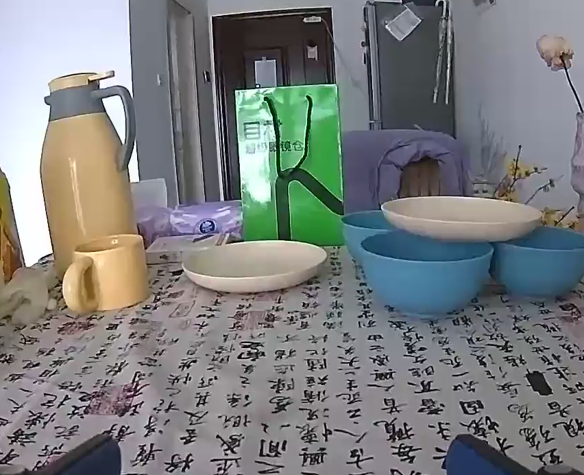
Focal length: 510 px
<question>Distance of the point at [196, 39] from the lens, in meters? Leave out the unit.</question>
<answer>4.53</answer>
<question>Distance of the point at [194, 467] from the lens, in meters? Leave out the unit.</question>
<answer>0.30</answer>
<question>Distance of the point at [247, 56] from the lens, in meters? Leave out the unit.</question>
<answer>5.02</answer>
